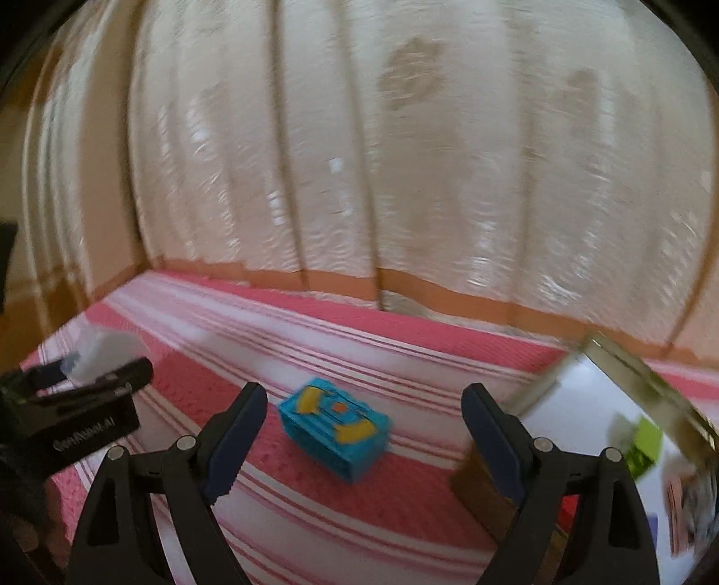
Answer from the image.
Point to any cloth.
=> [315, 509]
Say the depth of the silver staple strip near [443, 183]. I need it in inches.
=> not in frame
